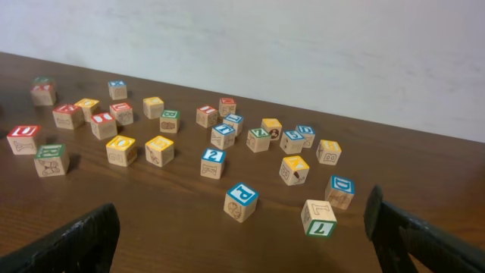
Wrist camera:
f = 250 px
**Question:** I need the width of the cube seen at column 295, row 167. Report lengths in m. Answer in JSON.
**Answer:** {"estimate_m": 0.044}

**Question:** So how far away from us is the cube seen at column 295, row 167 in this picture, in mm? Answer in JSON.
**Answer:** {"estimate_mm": 360}

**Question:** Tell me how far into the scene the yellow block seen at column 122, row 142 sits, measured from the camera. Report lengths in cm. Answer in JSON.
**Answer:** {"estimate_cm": 34.9}

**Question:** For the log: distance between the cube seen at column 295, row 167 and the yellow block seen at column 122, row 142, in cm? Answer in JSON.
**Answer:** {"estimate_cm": 25.2}

